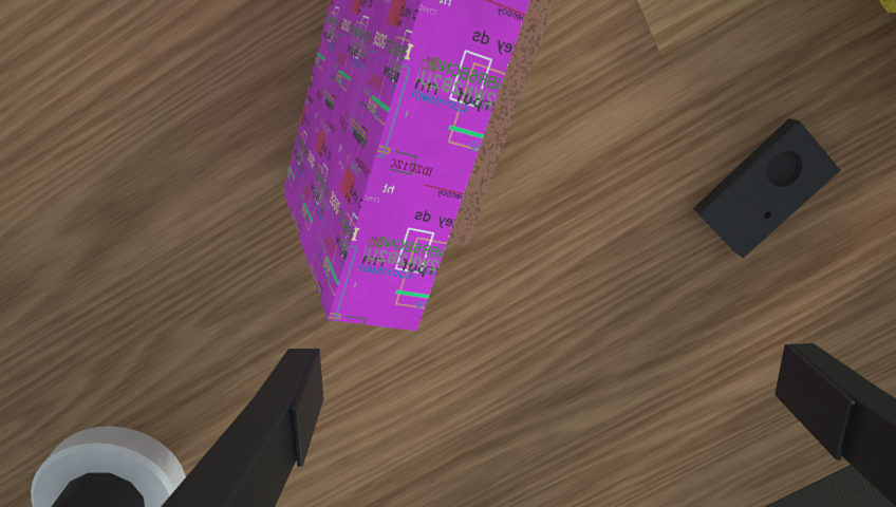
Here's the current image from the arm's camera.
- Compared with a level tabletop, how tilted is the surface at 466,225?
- 0 degrees
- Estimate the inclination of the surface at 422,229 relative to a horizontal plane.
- 17 degrees
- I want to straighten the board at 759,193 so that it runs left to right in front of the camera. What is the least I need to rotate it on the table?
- 47 degrees
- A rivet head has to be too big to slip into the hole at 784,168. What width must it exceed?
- 21 millimeters
